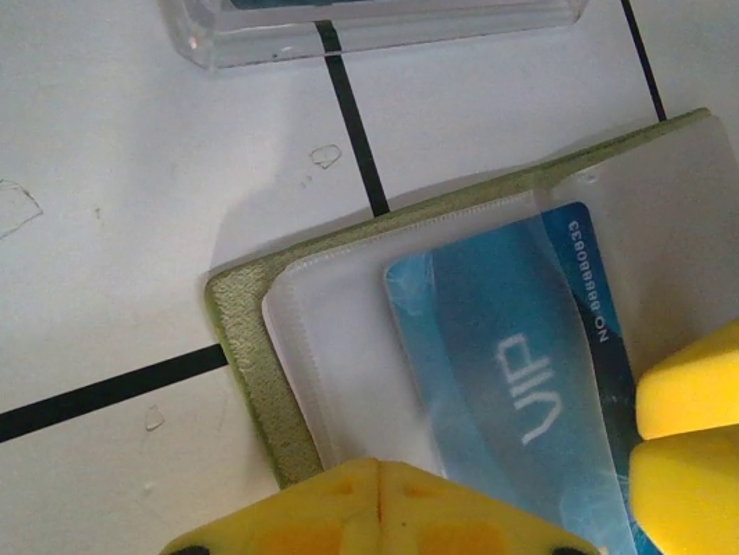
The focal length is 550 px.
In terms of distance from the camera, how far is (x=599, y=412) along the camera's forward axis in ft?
0.370

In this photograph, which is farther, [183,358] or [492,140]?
[492,140]

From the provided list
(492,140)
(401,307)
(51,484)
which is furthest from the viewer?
(492,140)

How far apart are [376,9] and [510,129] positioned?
0.042m

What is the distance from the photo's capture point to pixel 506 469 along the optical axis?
0.332ft

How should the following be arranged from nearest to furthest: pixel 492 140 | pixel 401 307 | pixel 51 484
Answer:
1. pixel 51 484
2. pixel 401 307
3. pixel 492 140

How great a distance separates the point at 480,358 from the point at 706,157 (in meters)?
0.099

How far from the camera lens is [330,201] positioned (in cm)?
10.5

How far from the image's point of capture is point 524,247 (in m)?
0.111

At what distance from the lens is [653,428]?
0.118 meters

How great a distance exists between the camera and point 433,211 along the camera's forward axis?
0.112 meters

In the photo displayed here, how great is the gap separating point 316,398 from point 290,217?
0.109 feet

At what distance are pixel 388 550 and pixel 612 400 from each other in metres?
0.072

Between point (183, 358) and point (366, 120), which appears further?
point (366, 120)

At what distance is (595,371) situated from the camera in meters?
0.114

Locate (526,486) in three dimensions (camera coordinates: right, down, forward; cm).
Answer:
(3.0, 3.9, 10.3)

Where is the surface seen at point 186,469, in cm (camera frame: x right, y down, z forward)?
(-2.9, 3.1, 8.6)

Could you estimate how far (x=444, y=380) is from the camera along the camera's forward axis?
0.098m

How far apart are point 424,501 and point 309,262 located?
0.045m

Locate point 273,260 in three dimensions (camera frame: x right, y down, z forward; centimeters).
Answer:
(-1.7, -0.3, 9.7)

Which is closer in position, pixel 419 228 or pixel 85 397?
pixel 85 397

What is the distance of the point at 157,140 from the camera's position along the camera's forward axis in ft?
0.303

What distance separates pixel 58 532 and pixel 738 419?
4.89 inches
